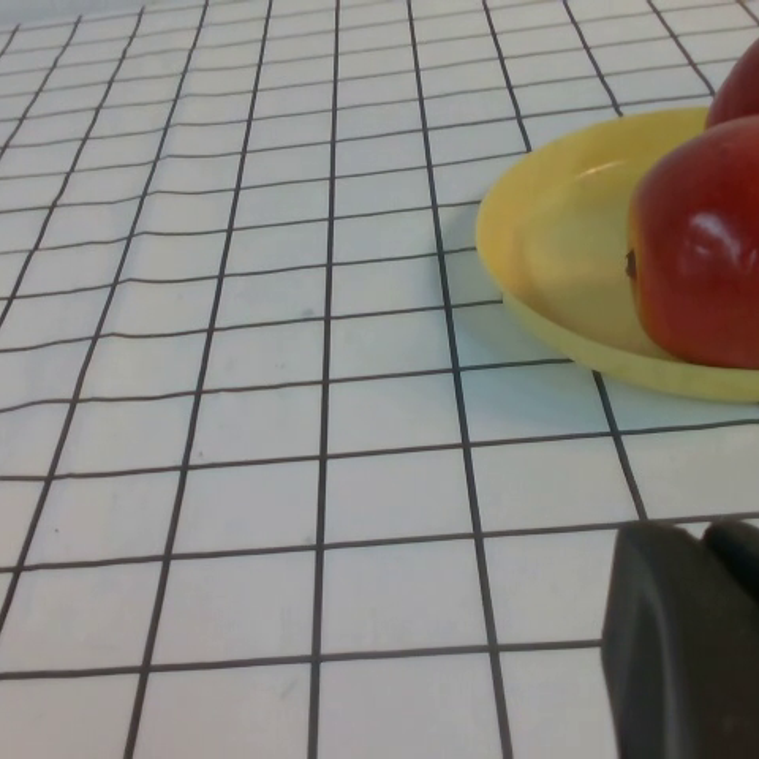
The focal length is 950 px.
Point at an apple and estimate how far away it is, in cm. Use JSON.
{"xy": [737, 237], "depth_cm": 27.0}
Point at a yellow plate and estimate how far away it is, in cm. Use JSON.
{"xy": [555, 255], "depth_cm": 38.7}
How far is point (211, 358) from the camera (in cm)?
37.4
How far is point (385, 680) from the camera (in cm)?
25.1
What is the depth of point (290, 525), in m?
0.299
